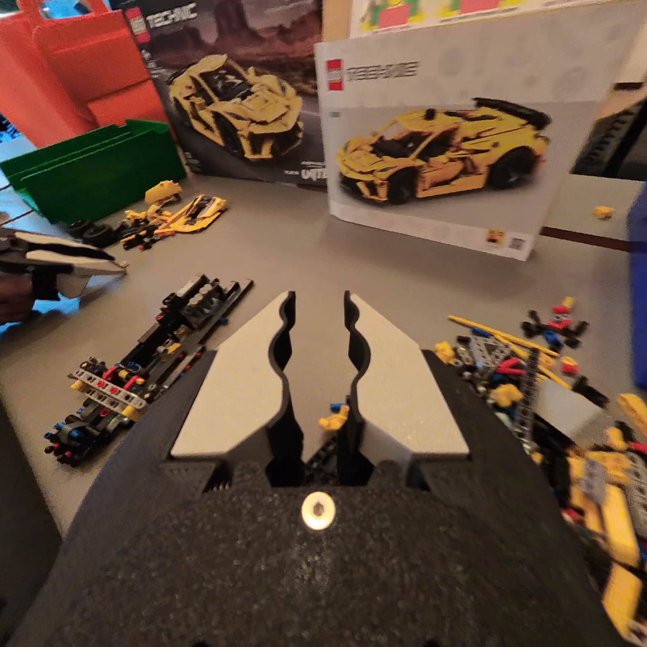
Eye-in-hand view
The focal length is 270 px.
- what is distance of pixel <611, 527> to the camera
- The depth of pixel <611, 527> is 13.1 centimetres.
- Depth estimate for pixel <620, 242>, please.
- The distance between the lens and pixel <620, 242> is 30.1 centimetres.
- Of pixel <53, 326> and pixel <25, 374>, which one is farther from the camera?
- Comparing how far pixel <25, 374> and pixel <53, 326> are from the camera, the farther is pixel <53, 326>.
